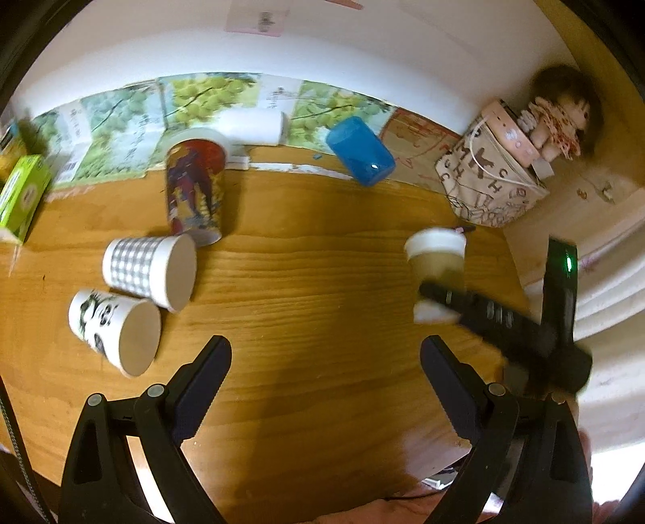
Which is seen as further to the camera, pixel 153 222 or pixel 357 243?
pixel 357 243

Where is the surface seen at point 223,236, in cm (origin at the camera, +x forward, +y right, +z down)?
(26.2, -11.3, -3.8)

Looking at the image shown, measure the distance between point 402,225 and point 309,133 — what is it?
21.2 centimetres

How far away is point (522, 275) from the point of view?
0.426m

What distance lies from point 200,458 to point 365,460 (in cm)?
17.5

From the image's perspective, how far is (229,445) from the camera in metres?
0.183

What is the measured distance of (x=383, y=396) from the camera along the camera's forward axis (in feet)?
0.820

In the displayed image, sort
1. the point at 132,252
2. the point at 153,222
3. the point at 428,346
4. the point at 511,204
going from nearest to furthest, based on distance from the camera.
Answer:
the point at 428,346 < the point at 132,252 < the point at 153,222 < the point at 511,204

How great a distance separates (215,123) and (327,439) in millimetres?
410

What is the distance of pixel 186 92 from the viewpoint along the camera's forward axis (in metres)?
0.243

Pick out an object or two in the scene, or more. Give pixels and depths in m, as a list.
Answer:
- tall printed cup [195, 189]: 0.204 m
- white cup [252, 127]: 0.288 m
- panda cup [114, 328]: 0.134 m
- printed bag [491, 181]: 0.326 m
- checked cup [148, 268]: 0.165 m
- blue cup [360, 149]: 0.325 m

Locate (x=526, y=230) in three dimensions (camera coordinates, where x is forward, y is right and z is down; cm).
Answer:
(40.9, 45.0, -8.6)

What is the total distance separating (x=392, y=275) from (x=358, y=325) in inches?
3.31

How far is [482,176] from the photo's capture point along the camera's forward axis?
337mm

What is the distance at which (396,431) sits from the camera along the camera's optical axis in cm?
23.7

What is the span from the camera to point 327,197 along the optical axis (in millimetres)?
330

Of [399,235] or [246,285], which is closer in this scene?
[246,285]

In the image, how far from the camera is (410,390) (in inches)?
10.35
